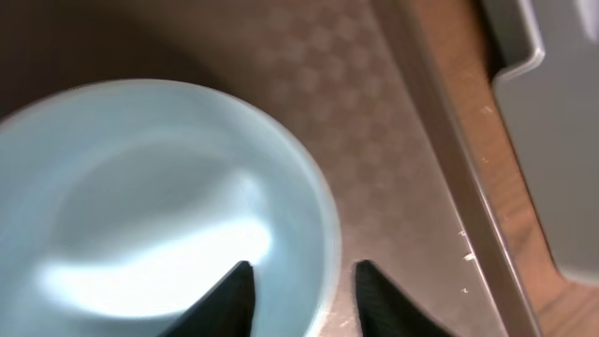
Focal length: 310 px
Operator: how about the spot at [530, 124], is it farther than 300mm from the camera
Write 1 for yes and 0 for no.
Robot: 0
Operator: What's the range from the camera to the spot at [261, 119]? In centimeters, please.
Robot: 15.6
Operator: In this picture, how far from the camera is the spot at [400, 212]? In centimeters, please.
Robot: 18.2
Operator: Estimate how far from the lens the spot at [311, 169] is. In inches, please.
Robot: 6.5
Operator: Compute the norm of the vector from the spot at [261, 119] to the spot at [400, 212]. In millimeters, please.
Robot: 98
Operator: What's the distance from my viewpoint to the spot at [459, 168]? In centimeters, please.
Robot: 19.2
